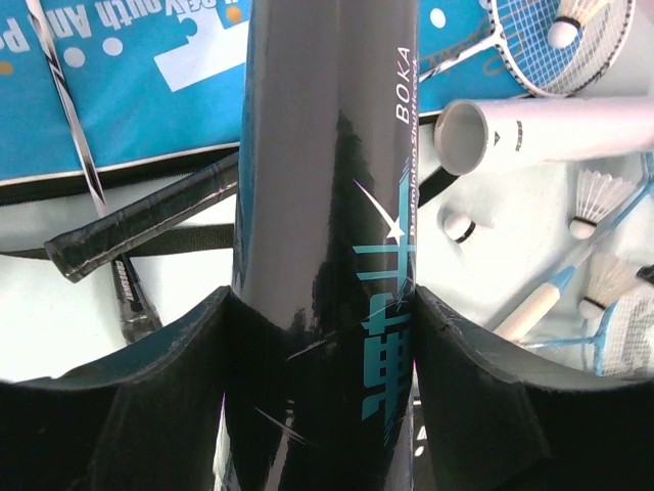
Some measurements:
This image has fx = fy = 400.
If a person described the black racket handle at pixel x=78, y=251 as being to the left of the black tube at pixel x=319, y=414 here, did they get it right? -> Yes.
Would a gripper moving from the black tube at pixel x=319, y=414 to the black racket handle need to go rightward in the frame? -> No.
